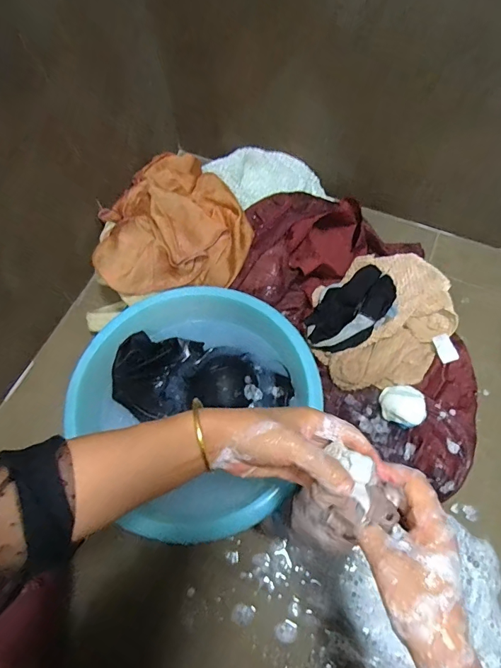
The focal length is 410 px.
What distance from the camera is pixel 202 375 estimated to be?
62.3cm

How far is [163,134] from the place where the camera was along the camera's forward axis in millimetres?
832

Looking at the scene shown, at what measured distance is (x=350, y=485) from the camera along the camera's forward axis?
314 millimetres

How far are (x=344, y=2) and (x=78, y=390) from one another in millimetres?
647

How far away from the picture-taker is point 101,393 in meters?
0.59

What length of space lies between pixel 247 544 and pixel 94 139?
0.71m

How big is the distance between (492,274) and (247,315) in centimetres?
48.3

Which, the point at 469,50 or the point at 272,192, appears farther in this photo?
the point at 272,192

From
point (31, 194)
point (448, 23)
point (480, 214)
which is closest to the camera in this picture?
point (448, 23)

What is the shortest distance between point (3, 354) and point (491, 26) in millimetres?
850

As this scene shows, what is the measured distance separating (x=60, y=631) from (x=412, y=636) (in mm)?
445

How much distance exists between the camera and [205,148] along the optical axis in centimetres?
88.4

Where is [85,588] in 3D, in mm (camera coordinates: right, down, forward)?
(-211, 326, 525)

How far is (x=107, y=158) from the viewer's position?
76.3cm

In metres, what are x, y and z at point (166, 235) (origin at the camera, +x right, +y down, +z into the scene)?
(-0.130, -0.153, 0.635)

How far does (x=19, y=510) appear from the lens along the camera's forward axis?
0.27 m

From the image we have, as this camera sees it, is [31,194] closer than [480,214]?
Yes

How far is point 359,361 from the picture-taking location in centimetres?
65.4

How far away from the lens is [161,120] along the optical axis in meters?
0.81

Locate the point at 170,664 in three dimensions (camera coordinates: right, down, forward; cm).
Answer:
(-10.3, 42.4, 52.4)

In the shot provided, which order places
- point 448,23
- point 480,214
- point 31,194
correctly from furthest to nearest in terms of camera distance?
point 480,214 > point 31,194 > point 448,23

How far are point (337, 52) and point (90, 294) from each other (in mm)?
578

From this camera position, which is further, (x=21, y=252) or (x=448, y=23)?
(x=21, y=252)
